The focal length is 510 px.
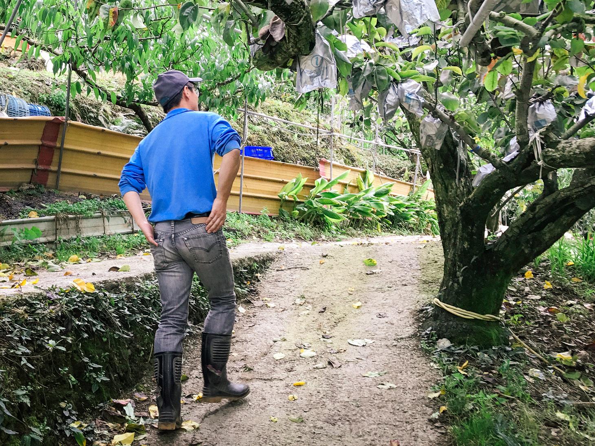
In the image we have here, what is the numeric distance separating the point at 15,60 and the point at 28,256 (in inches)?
296

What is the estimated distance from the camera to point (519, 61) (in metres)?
4.26

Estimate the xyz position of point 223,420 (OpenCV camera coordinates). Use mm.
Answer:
(-424, 1143, 2947)

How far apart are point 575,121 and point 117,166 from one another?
5854 mm

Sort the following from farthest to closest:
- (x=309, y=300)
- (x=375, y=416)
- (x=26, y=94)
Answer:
(x=26, y=94) → (x=309, y=300) → (x=375, y=416)

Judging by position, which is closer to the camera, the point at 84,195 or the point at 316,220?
the point at 84,195

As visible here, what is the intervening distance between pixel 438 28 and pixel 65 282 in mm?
2884

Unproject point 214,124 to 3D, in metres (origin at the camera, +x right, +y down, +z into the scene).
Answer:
(-0.45, -0.54, 2.81)

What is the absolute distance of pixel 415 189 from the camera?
13.7 meters

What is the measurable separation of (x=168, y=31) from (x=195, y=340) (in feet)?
10.6

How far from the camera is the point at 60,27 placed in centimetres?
526

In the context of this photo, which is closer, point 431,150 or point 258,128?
point 431,150

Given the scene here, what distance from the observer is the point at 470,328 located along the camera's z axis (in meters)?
4.01

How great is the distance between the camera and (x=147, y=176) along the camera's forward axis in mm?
2924

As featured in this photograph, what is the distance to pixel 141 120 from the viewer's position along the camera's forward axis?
9500 mm

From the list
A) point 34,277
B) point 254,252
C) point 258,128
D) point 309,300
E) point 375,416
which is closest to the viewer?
point 375,416

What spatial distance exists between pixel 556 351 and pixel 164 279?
3099mm

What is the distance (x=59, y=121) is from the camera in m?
6.63

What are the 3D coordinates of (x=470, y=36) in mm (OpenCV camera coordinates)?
(808, -870, 2387)

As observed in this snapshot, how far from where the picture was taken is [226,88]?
6395 millimetres

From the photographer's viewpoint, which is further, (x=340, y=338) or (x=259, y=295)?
(x=259, y=295)

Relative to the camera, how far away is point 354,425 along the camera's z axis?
117 inches

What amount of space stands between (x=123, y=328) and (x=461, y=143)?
295 centimetres
